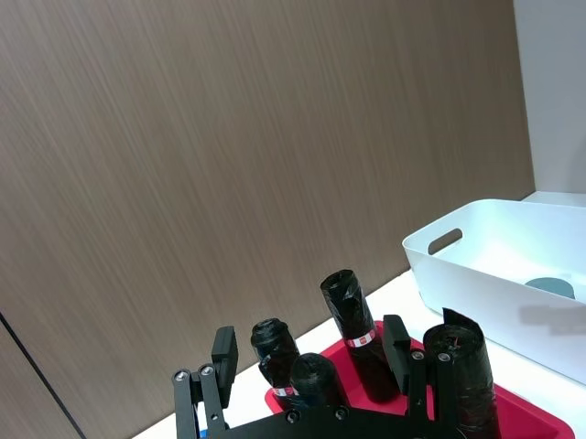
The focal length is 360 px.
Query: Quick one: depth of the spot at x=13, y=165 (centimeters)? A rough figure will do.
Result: 41 centimeters.
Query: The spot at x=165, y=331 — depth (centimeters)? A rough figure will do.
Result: 51 centimeters.
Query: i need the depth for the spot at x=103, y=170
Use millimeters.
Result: 456 millimeters.
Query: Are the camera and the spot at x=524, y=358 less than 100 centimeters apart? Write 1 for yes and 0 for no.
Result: 1
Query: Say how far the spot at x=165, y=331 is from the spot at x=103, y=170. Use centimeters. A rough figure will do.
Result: 24 centimeters.
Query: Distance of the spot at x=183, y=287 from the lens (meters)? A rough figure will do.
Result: 0.52 meters.
